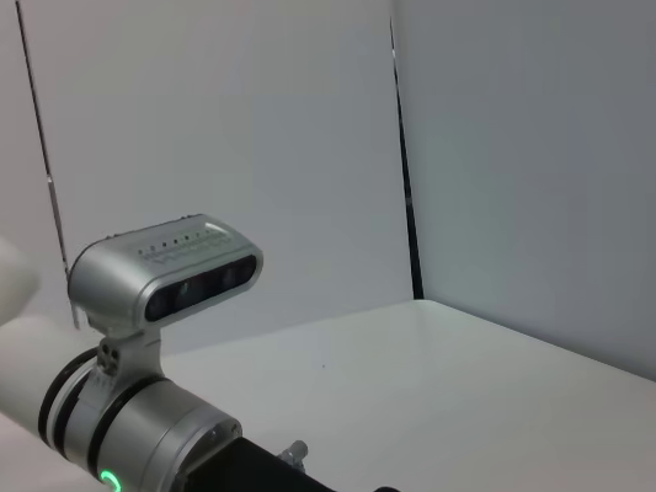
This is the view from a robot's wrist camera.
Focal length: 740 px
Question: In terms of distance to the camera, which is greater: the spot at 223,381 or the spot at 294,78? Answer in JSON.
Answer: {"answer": "spot at 294,78"}

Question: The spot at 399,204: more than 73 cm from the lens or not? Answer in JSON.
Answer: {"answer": true}

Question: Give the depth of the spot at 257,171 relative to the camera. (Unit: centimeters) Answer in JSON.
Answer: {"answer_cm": 84.4}

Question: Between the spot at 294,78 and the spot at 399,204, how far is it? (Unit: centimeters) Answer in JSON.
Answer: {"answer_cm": 20.6}

